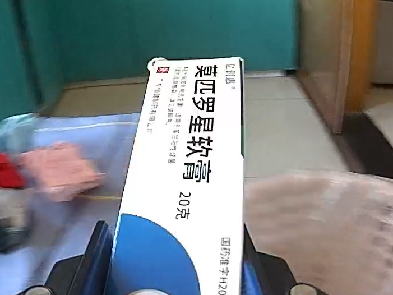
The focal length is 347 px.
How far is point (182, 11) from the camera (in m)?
1.645
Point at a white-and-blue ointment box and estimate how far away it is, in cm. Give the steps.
Pixel: (182, 221)
Edges: (116, 224), (242, 232)
Span in pixels = sqrt((242 - 116)^2 + (232 - 224)^2) = 126 px
Actual span ≈ 3.9 cm
Distance from the camera = focal length * actual span / span in pixels = 347 * 3.9 / 126 = 10.7 cm
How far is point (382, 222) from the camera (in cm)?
27.2
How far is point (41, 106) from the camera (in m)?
1.576
